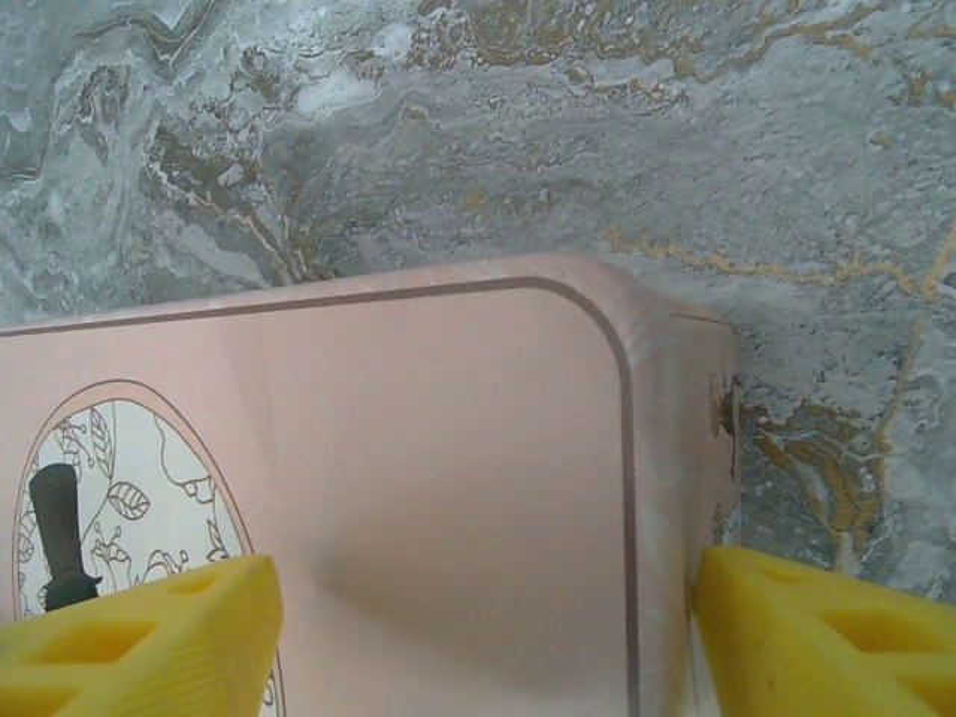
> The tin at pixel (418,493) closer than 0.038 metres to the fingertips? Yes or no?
yes
